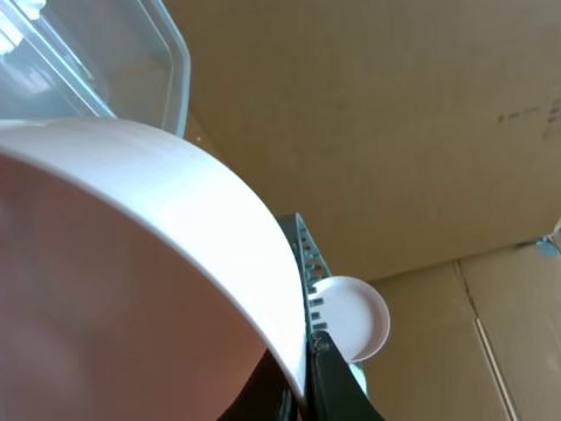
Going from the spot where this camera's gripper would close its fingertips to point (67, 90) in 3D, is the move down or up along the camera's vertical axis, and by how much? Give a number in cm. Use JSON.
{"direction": "up", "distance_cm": 13.7}

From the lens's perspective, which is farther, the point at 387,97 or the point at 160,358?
the point at 387,97

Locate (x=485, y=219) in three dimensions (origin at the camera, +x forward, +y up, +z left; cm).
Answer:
(99.1, -2.4, -55.5)

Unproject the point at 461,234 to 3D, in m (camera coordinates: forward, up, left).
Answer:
(1.045, -0.068, -0.513)

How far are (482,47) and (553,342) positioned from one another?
0.904 meters

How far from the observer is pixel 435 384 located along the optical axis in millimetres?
1068

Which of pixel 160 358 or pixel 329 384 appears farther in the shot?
pixel 160 358

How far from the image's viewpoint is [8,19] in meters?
0.298

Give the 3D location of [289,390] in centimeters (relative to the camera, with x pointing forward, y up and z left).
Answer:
(6.7, -3.2, -0.2)

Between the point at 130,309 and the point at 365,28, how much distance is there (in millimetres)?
530

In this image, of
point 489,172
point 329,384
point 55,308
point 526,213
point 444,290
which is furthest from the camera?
point 444,290

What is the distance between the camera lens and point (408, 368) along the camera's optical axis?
1114mm

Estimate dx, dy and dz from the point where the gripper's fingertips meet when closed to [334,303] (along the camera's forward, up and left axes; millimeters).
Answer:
(702, -162, -110)

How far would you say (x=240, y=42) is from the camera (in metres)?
0.548

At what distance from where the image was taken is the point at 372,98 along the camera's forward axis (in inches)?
25.32

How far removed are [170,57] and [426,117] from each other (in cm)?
49.4

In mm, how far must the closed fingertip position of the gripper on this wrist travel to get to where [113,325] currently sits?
83

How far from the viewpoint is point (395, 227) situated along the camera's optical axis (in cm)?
98.7

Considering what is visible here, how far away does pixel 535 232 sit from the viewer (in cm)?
107.6

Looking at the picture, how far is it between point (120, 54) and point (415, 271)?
114.9 cm

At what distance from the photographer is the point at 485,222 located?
1009mm

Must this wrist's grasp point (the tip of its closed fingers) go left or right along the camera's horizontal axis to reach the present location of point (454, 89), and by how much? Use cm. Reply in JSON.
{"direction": "right", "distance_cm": 29.6}

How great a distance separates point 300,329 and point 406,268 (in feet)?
3.884

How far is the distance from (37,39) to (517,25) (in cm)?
61.6

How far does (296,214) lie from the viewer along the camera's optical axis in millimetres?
694

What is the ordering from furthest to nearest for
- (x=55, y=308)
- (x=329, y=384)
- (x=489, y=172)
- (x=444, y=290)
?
(x=444, y=290) → (x=489, y=172) → (x=55, y=308) → (x=329, y=384)

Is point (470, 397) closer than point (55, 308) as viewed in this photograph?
No
